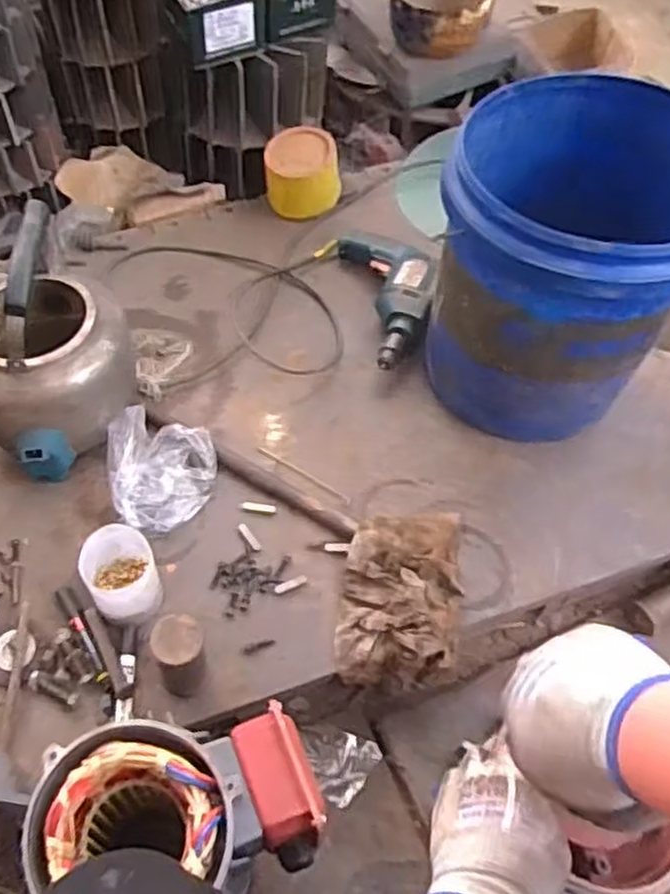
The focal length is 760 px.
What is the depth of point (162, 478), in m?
0.875
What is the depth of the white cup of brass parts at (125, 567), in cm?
82.1
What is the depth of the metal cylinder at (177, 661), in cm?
76.7
